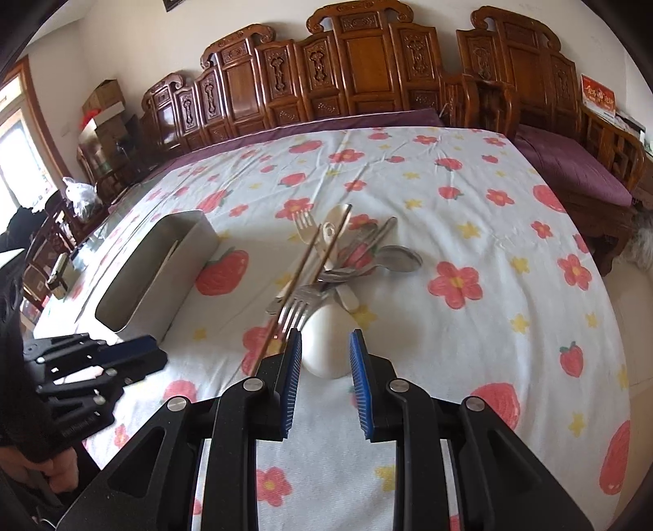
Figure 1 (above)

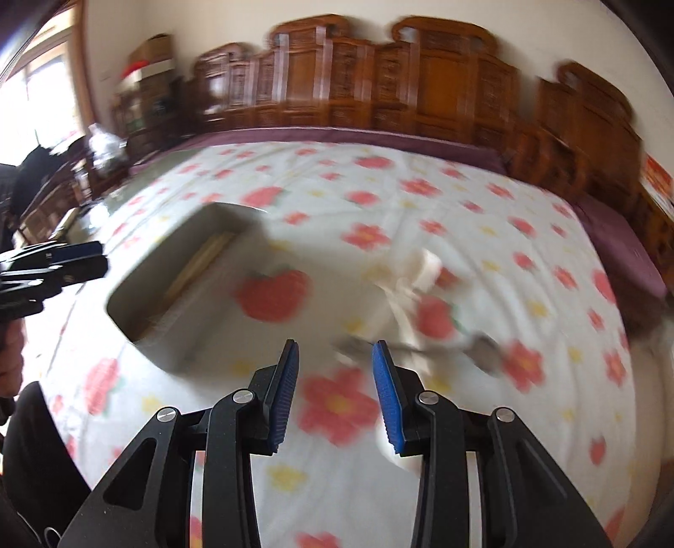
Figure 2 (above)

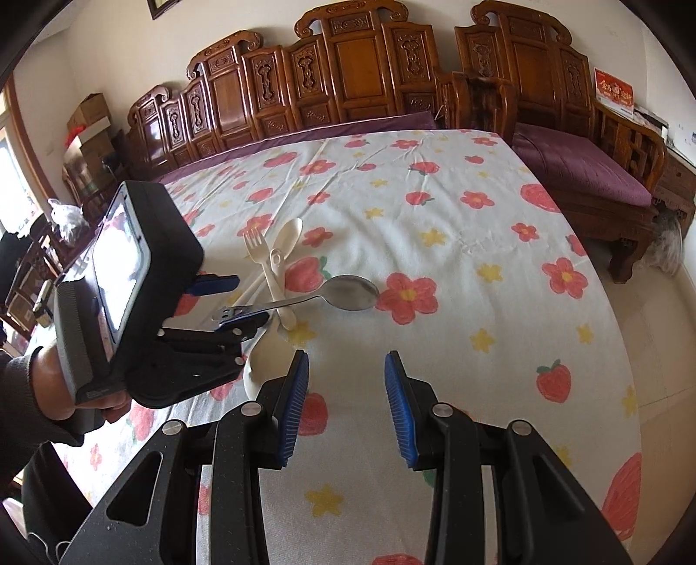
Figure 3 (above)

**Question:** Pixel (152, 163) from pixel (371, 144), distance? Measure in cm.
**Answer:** My estimate is 178.1cm.

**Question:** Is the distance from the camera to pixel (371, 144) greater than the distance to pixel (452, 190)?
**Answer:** Yes.

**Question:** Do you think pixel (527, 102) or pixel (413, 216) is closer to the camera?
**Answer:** The closer one is pixel (413, 216).

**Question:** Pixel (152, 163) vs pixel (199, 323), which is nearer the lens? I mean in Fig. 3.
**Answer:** Closer: pixel (199, 323)

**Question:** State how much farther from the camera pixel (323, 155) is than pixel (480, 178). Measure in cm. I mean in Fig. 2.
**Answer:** The gap is 8.3cm.

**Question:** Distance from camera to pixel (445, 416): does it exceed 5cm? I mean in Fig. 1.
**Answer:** Yes.

